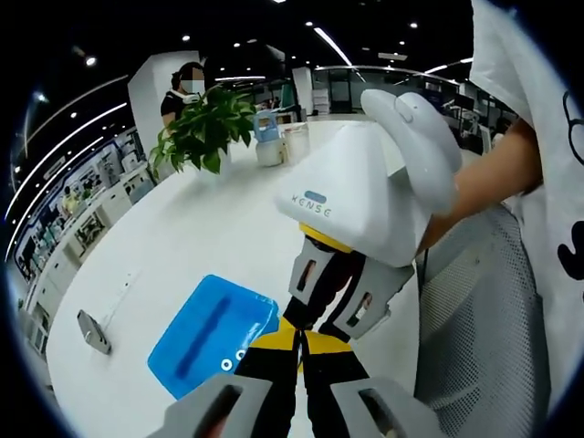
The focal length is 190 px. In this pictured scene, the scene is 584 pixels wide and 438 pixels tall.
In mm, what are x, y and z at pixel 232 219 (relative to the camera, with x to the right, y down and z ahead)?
(-163, -35, 432)

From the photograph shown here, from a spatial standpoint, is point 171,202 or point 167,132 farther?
point 171,202

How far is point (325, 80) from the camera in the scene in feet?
12.674

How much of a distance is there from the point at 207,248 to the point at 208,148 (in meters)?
0.314

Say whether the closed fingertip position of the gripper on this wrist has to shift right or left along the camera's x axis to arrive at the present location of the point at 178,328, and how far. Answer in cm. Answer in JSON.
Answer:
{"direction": "left", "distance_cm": 16.7}

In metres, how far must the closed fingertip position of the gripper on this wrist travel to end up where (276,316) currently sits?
0.104

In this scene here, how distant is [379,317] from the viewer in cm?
11.0

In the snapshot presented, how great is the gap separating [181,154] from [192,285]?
398 mm

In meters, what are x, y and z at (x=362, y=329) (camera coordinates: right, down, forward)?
(0.042, 0.066, 0.115)

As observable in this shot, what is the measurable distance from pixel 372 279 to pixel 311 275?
4.6cm

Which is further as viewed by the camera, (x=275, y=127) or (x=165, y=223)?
(x=275, y=127)

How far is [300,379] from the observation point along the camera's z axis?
6.81 inches

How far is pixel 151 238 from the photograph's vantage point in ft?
1.432

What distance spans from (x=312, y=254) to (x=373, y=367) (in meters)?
0.164

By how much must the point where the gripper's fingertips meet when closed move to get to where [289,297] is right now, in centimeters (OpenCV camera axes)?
(-2.0, 3.3, 14.9)

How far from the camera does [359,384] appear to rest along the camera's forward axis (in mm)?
49

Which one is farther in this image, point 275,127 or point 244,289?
point 275,127

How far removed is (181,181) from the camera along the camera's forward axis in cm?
74.6

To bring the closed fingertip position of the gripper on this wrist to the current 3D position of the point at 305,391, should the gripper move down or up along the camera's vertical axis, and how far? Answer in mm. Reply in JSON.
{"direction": "down", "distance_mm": 120}

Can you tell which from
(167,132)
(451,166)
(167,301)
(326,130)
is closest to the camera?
(451,166)

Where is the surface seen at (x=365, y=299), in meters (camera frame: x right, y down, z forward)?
(0.044, 0.044, 0.120)

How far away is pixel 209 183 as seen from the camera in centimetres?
63.4

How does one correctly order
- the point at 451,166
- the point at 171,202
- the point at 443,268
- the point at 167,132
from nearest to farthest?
the point at 451,166
the point at 443,268
the point at 167,132
the point at 171,202

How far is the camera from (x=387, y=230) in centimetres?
6.2

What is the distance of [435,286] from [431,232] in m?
0.171

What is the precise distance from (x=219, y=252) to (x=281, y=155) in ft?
1.361

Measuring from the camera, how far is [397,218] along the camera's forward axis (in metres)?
0.065
